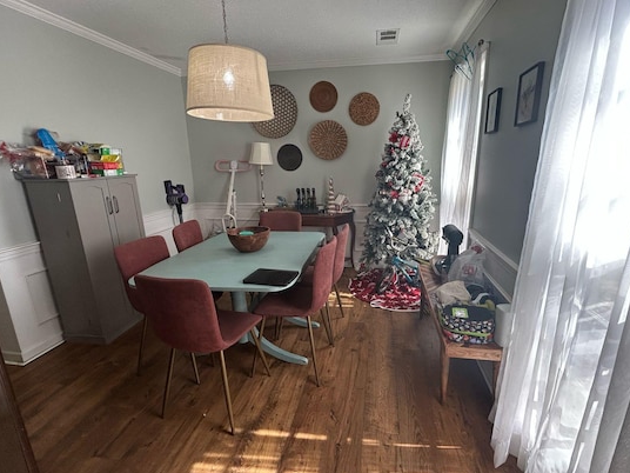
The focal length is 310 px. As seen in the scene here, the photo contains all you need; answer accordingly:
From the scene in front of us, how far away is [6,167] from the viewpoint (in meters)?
2.32

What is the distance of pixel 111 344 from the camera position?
264 cm

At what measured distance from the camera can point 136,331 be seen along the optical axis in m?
2.84

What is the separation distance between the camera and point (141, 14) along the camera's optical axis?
254 cm

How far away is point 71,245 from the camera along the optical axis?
2464 millimetres

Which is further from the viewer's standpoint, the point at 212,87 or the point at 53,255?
the point at 53,255

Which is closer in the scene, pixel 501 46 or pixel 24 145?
pixel 501 46

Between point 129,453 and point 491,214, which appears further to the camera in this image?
point 491,214

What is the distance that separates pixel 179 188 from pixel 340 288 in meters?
2.40

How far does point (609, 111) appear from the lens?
2.88 feet

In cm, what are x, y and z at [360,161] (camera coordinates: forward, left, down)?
(393, -60, -97)

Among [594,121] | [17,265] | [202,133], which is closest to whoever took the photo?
[594,121]

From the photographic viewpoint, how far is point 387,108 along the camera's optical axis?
12.2 feet

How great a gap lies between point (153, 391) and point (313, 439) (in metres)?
1.13

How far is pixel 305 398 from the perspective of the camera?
6.29ft

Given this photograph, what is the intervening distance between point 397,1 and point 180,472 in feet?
10.7

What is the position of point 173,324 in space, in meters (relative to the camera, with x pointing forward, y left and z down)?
(1.61, 0.71, 0.44)

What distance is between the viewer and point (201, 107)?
1682 millimetres

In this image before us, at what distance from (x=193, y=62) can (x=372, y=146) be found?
2591mm

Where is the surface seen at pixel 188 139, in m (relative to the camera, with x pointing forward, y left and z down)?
(4.34, 1.72, -1.34)

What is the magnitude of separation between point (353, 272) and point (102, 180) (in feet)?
9.11

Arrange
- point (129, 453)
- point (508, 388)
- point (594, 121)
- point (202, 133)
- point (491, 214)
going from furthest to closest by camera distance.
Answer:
1. point (202, 133)
2. point (491, 214)
3. point (129, 453)
4. point (508, 388)
5. point (594, 121)

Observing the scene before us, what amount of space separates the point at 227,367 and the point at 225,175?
2.84 metres
